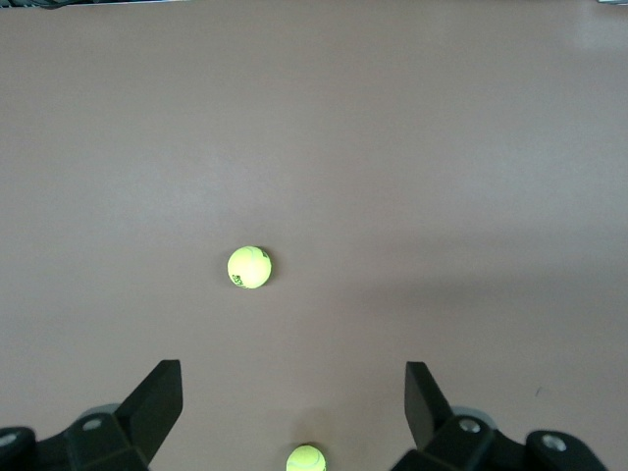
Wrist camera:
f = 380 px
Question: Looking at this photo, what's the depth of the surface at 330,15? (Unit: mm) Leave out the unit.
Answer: 606

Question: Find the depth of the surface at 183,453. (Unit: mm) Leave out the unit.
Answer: 660

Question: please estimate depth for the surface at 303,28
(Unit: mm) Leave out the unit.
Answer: 608

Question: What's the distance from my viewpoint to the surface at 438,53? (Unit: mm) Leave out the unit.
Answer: 611

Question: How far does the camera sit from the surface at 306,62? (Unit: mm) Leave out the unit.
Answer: 612

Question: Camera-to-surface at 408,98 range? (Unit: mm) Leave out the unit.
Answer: 616

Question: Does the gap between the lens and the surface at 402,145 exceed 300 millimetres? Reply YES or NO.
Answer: YES

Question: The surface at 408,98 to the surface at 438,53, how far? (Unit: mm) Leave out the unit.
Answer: 86

